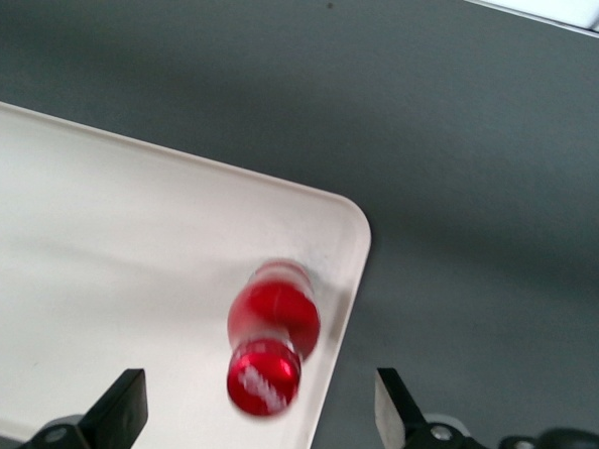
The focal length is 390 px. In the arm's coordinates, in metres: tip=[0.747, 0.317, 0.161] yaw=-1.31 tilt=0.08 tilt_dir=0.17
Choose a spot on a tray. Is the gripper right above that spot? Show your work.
Tray: pixel (107, 247)
Spot straight below the gripper: (256, 376)
Offset right in the picture ≈ -0.133 m
Offset up in the picture ≈ 0.043 m
Picture right, in the arm's axes = (cos(yaw), sin(yaw)) = (cos(-1.31), sin(-1.31)) = (0.258, -0.966)
Picture up, in the arm's axes = (-sin(yaw), cos(yaw)) = (0.966, 0.258)
Move = offset right * picture right + offset up * picture up = -0.133 * (0.258, -0.966) + 0.043 * (0.966, 0.258) = (0.007, 0.140) m
New position = tip + move = (0.747, 0.317) + (0.007, 0.140) = (0.754, 0.457) m
Distance to move = sqrt(0.007^2 + 0.140^2) = 0.140 m
Lined up (within 0.02 m)? 0.140 >= 0.02, so no
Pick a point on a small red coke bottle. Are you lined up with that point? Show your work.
Small red coke bottle: pixel (266, 335)
Spot straight below the gripper: (256, 376)
Offset right in the picture ≈ 0.004 m
Offset up in the picture ≈ 0.016 m
Picture right, in the arm's axes = (cos(yaw), sin(yaw)) = (cos(-1.31), sin(-1.31)) = (0.258, -0.966)
Picture up, in the arm's axes = (-sin(yaw), cos(yaw)) = (0.966, 0.258)
Move = offset right * picture right + offset up * picture up = 0.004 * (0.258, -0.966) + 0.016 * (0.966, 0.258) = (0.016, 0.000) m
New position = tip + move = (0.747, 0.317) + (0.016, 0.000) = (0.763, 0.317) m
Distance to move = sqrt(0.016^2 + 0.000^2) = 0.016 m
Lined up (within 0.02 m)? 0.016 < 0.02, so yes
